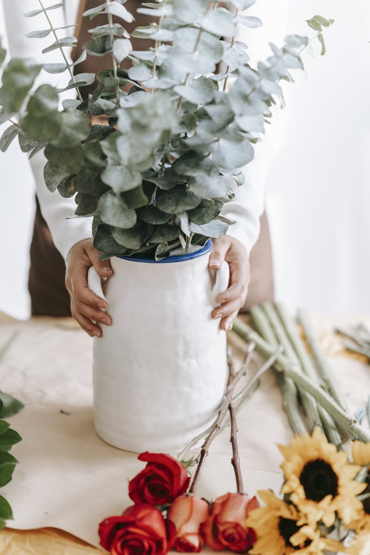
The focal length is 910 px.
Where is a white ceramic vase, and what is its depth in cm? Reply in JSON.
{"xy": [158, 352], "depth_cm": 108.5}
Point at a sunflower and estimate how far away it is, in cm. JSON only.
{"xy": [320, 479], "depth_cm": 92.5}
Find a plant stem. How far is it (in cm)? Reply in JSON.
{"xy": [221, 416], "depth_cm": 113.4}
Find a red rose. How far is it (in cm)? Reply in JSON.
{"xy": [158, 480], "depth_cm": 97.8}
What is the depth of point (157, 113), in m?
0.871
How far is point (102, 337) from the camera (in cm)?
112.4
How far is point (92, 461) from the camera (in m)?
1.146
